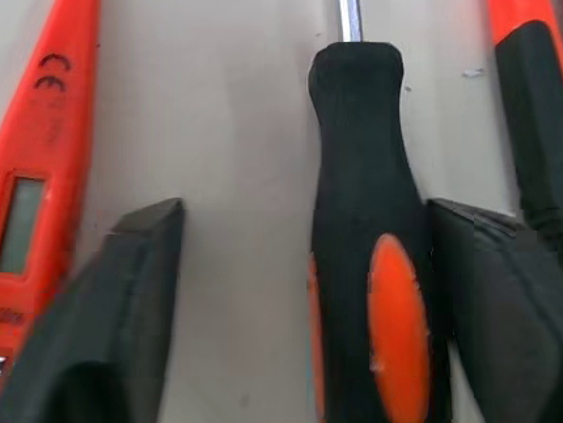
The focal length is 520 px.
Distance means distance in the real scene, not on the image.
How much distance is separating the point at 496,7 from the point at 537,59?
0.017 m

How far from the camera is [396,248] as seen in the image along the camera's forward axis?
8.6 centimetres

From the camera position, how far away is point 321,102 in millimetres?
100

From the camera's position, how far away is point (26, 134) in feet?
0.296

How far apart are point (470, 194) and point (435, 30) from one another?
38mm

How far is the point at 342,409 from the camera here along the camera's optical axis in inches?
3.36

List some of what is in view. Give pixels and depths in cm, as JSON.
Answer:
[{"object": "orange-black screwdriver", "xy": [371, 305], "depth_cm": 8.5}, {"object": "thin all-orange screwdriver", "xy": [12, 233], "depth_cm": 8.7}]

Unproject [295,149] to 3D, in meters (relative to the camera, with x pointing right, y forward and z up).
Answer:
(0.003, 0.108, 0.013)

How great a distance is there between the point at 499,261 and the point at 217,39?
0.071m

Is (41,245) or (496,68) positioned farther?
(496,68)

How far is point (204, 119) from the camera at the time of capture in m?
0.106

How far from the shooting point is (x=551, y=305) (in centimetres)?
6.6

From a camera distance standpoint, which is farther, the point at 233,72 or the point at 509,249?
the point at 233,72

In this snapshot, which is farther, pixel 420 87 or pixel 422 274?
pixel 420 87

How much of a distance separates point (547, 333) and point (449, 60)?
0.234ft

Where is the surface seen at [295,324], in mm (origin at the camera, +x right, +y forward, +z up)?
(3, 101, -22)

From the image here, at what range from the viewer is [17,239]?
0.285 feet

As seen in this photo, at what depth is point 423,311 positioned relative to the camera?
0.280 feet
